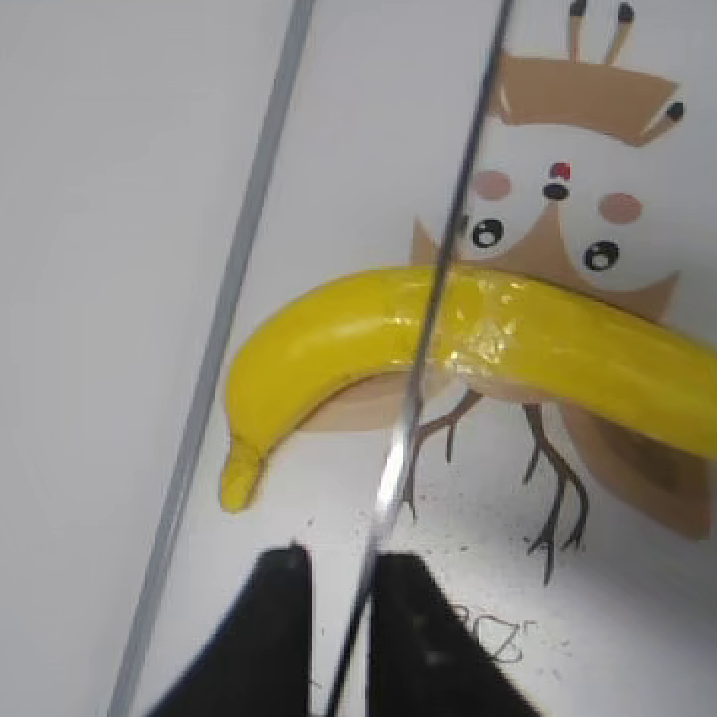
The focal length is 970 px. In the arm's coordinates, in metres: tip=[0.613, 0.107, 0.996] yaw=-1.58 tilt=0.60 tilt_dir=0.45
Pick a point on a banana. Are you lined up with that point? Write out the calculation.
Banana: at (509, 328)
Where the gripper would land if lowered vertically: (516, 575)
Error right in the picture ≈ 0.003 m
Error up in the picture ≈ 0.075 m
Picture right, in the arm's axes = (cos(yaw), sin(yaw)) = (cos(-1.58), sin(-1.58)) = (-0.009, -1.000)
Picture up, in the arm's axes = (-sin(yaw), cos(yaw)) = (1.000, -0.009)
Move = error right × picture right + error up × picture up = 0.003 × (-0.009, -1.000) + 0.075 × (1.000, -0.009) = (0.075, -0.004) m
Goal = tip + move = (0.613, 0.107) + (0.075, -0.004) = (0.688, 0.103) m
Distance to move = √(0.075² + (-0.004)²) = 0.075 m
Lined up (within 0.02 m)? 0.075 ≥ 0.02, so no
